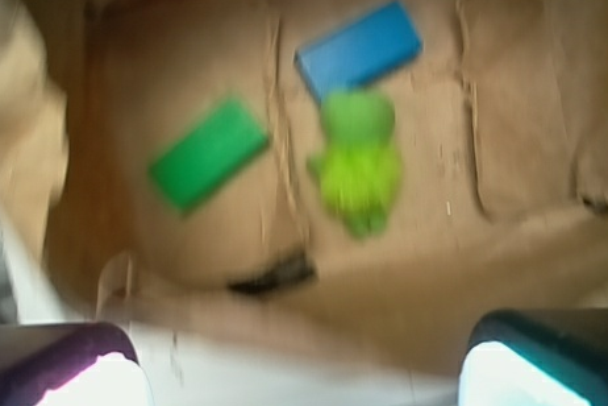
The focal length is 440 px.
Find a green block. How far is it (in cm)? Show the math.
Pixel: (208, 153)
Endpoints: (162, 195), (253, 117)
Apparent size = √((253 − 162)² + (195 − 117)²) = 120 px
Actual size ≈ 6.5 cm
Distance from the camera = focal length × actual size ÷ apparent size = 440 × 6.5 ÷ 120 = 23.8 cm
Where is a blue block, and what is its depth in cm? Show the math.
Pixel: (359, 48)
Endpoints: (304, 82), (412, 25)
Apparent size = √((412 − 304)² + (82 − 25)²) = 122 px
Actual size ≈ 6.6 cm
Distance from the camera = focal length × actual size ÷ apparent size = 440 × 6.6 ÷ 122 = 23.8 cm
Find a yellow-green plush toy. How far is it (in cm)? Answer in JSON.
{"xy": [357, 161], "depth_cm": 22.2}
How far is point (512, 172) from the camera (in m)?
0.25
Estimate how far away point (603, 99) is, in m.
0.23
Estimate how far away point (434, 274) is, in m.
0.24
